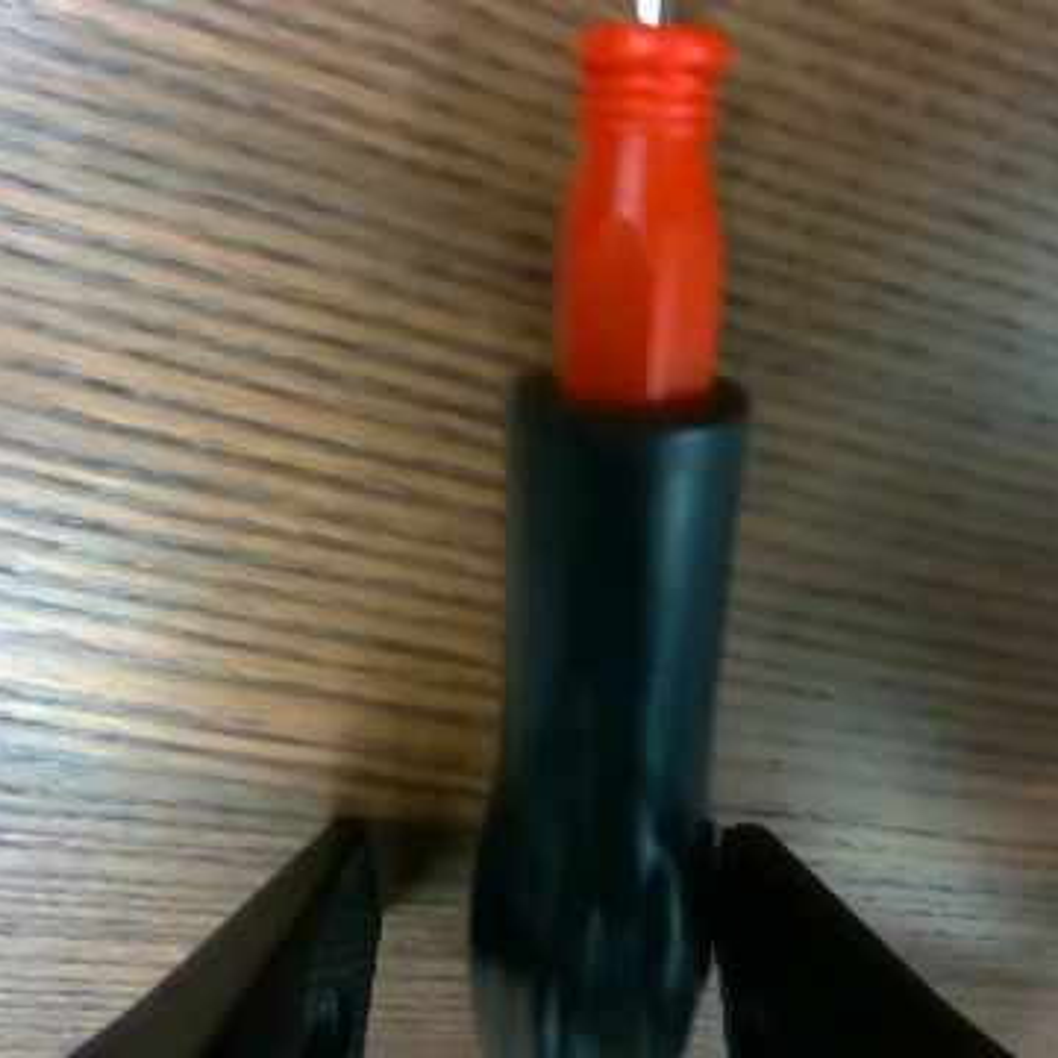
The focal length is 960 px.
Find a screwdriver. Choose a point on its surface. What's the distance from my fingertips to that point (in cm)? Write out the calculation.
Where the fingertips would meet: pixel (545, 869), depth ≈ 9.5 cm
Screwdriver: pixel (627, 421), depth ≈ 6.6 cm
Ahead = object depth - fingertip depth = 6.6 - 9.5 = -2.9 cm
Right of the fingertips ≈ 0.6 cm
Down from the fingertips ≈ -4.1 cm
Total distance = sqrt(ahead^2 + right^2 + down^2) = sqrt((-2.9)^2 + 0.6^2 + (-4.1)^2) = 5.1 cm
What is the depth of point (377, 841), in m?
0.10
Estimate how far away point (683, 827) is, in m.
0.08
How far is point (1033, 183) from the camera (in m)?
0.08
